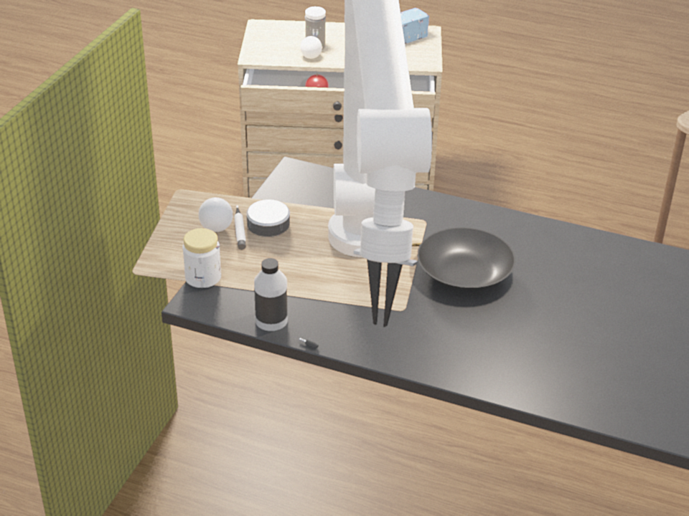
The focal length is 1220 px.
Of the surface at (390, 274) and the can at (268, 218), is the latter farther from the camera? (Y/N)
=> Y
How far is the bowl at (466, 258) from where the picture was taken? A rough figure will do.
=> 8 ft
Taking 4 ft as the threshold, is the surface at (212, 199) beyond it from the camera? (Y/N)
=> Y
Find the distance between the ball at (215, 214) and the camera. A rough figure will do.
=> 8 ft
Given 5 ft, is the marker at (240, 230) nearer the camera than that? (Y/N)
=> N
